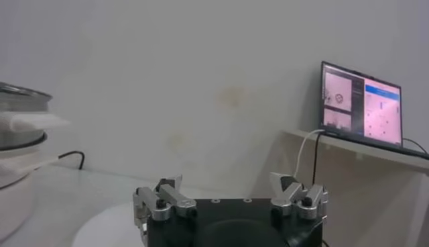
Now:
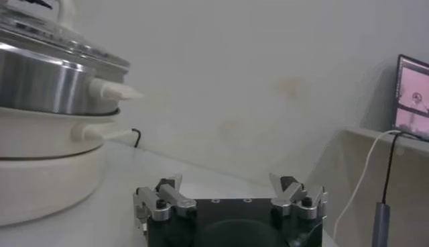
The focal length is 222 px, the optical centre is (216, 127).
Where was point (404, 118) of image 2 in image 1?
[330, 117]
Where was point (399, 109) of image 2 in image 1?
[325, 110]
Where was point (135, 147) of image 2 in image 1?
[79, 169]
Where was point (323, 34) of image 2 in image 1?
[256, 46]
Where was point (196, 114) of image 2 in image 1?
[142, 129]
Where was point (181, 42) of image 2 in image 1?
[120, 59]
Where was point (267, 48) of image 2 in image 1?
[206, 61]
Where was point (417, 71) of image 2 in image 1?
[337, 75]
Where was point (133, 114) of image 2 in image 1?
[75, 135]
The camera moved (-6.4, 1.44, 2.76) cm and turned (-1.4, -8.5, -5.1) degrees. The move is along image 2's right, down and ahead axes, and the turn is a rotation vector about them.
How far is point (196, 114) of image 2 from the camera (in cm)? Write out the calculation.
In image 1: (142, 129)
Lens distortion: small
Corrected for the turn = (142, 129) rotated by (1.4, 8.5, 5.1) degrees = (177, 119)
Parallax in x = 177 - 196 = -19 px
Pixels from centre = 177 - 216 = -39 px
Depth = (focal length · move right - pixels from centre · move ahead) / parallax = (222 · (-6.4) - (-39) · 2.76) / (-19) = (-1420.8 - (-107.64)) / (-19) = -1313.16 / (-19) = 69.1 cm
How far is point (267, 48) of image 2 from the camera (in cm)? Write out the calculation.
In image 1: (206, 61)
Lens distortion: small
Corrected for the turn = (206, 61) rotated by (1.4, 8.5, 5.1) degrees = (245, 55)
Parallax in x = 245 - 267 = -22 px
Pixels from centre = 245 - 216 = 29 px
Depth = (focal length · move right - pixels from centre · move ahead) / parallax = (222 · (-6.4) - 29 · 2.76) / (-22) = (-1420.8 - 80.04) / (-22) = -1500.84 / (-22) = 68.2 cm
